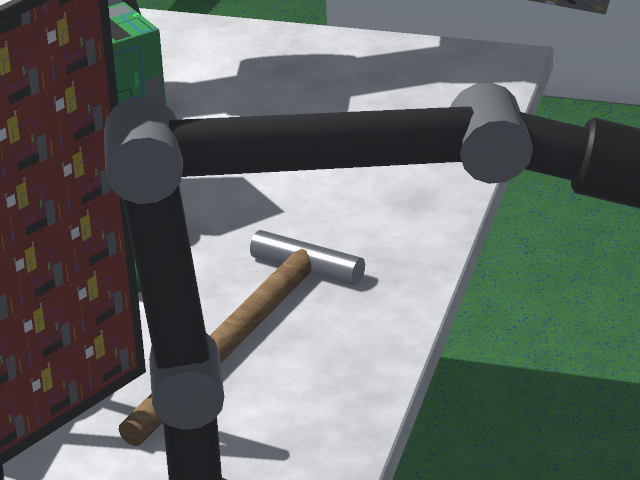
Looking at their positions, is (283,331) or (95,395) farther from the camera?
(283,331)

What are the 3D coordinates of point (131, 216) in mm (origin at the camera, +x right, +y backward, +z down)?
(-135, -1535, -17)

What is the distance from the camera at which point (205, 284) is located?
201.3 centimetres

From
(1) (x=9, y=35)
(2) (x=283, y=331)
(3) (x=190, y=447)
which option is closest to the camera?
(1) (x=9, y=35)

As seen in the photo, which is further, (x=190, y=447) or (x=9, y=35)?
(x=190, y=447)

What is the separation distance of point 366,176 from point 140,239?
65.1 centimetres

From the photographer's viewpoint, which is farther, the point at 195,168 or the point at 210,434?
the point at 210,434

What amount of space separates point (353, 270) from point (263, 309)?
0.328 ft

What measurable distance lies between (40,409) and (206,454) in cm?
13.2

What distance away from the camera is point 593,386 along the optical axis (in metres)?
2.877

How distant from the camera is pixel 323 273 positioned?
2.002 metres

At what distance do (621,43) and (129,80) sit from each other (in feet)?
5.193

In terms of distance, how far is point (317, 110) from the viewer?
2283 mm

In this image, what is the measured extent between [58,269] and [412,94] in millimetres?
788

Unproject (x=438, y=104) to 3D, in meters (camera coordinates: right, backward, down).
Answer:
(0.126, -2.284, -0.144)

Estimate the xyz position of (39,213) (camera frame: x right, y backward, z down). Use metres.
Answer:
(-0.204, -1.559, -0.019)

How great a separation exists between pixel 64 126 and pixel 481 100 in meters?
0.308

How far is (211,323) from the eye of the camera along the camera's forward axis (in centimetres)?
195.9

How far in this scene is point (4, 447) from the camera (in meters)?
1.619

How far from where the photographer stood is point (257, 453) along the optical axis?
1797mm

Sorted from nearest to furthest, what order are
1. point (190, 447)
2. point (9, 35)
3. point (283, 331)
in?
point (9, 35), point (190, 447), point (283, 331)

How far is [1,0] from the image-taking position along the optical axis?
2534 mm

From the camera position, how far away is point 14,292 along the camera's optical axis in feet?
5.145
